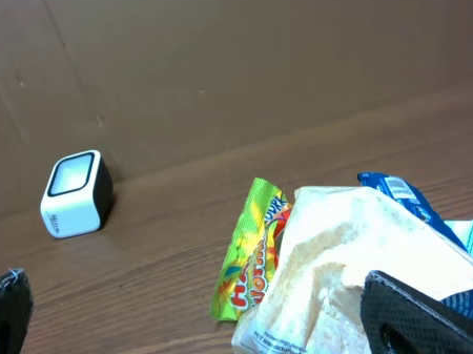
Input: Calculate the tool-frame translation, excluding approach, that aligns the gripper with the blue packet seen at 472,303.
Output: Roughly 154 mm right and 77 mm down.
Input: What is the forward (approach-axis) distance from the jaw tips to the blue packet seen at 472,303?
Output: About 68 mm, forward only.
